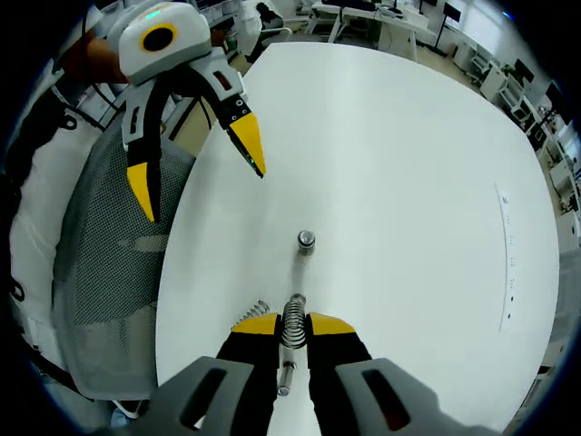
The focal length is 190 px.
the spot at pixel x=330, y=250 depth value: 21 centimeters
measured depth of the pin at x=287, y=371: 16 centimeters
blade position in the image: not in view
3D distance between the spot at pixel x=275, y=279 and the spot at pixel x=144, y=178: 17 centimeters
